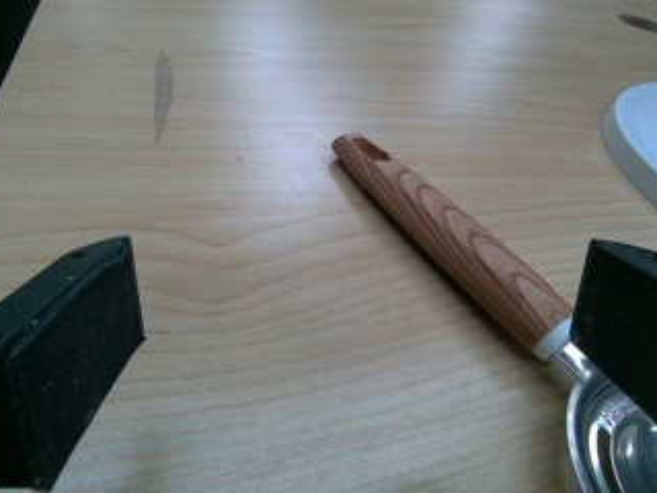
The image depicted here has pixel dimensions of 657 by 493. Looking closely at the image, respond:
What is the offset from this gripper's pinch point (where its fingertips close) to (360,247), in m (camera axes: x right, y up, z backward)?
(0.007, 0.002, -0.058)

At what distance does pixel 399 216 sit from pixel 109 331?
4.78 inches

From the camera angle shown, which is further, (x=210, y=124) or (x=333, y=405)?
(x=210, y=124)

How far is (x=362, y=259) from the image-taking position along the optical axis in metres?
0.166

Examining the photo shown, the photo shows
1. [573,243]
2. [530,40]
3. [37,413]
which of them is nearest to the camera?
[37,413]

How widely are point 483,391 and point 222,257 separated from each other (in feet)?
0.311

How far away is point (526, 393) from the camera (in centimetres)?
13.8

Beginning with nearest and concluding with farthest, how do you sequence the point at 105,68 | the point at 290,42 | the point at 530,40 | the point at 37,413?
the point at 37,413 → the point at 105,68 → the point at 290,42 → the point at 530,40

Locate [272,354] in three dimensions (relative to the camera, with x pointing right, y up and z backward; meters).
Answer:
(-0.017, -0.032, -0.133)

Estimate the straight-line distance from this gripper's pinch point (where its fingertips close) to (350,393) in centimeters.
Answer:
4.4

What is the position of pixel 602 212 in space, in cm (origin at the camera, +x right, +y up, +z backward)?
(12.9, 1.6, -21.4)

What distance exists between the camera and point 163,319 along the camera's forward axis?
13.4 centimetres

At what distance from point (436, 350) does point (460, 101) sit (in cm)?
18.1

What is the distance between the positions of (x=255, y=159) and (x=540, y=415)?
14.5 centimetres

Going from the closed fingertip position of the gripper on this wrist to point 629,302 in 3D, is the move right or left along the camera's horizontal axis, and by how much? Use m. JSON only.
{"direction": "right", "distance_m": 0.042}

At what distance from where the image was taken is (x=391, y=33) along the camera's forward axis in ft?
1.081

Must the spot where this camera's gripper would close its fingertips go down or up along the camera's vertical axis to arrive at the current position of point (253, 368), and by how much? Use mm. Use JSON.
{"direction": "down", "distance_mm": 33}

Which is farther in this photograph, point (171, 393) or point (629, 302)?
point (171, 393)

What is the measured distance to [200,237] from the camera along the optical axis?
16.0 cm

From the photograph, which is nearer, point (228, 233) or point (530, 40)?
point (228, 233)

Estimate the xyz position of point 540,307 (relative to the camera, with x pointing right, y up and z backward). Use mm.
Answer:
(64, -18, -137)

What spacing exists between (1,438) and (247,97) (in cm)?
20.5

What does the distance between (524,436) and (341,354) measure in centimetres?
5.6

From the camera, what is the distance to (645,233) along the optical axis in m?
0.207

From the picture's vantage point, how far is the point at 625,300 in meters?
0.072

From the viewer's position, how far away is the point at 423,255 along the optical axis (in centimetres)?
17.3

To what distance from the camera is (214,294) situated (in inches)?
5.66
